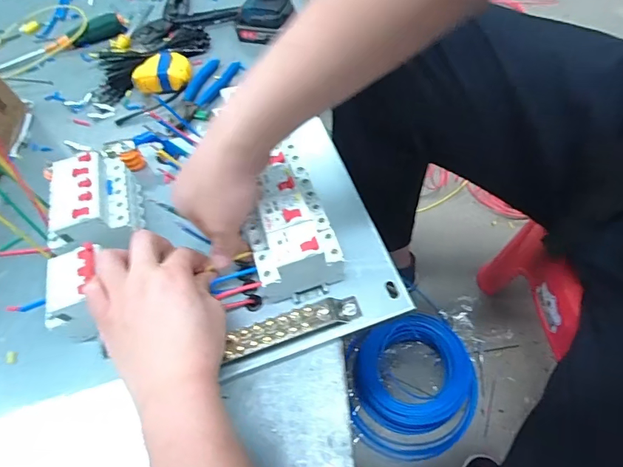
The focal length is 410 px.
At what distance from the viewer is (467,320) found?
83.9cm

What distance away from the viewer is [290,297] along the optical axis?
1.362 feet

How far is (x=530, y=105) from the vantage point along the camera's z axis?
440 millimetres

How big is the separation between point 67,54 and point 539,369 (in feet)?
3.398

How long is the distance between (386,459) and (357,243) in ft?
1.600

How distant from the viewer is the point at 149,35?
738mm

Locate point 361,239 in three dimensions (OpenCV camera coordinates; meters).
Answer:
(0.055, 0.006, 0.441)

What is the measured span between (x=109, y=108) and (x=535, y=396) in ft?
2.889

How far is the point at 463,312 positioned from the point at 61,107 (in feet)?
2.655

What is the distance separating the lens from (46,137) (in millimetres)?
633

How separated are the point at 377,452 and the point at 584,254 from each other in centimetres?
50.2

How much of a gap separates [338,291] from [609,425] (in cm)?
25.1

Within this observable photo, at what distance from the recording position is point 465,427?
73.4 cm

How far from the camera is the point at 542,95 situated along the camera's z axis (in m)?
0.432

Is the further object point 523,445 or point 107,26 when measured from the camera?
point 107,26

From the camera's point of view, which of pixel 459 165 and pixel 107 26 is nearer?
pixel 459 165

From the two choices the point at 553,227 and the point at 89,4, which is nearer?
the point at 553,227

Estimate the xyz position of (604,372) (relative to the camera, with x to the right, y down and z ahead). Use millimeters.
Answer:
(253, 120, 340)

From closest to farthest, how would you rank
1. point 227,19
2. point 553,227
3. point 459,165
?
1. point 553,227
2. point 459,165
3. point 227,19

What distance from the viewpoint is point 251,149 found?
1.020ft

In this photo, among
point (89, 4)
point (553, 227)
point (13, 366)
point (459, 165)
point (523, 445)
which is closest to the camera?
point (523, 445)

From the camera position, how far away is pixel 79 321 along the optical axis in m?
0.386

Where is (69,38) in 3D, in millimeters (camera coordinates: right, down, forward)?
(-423, -343, 757)
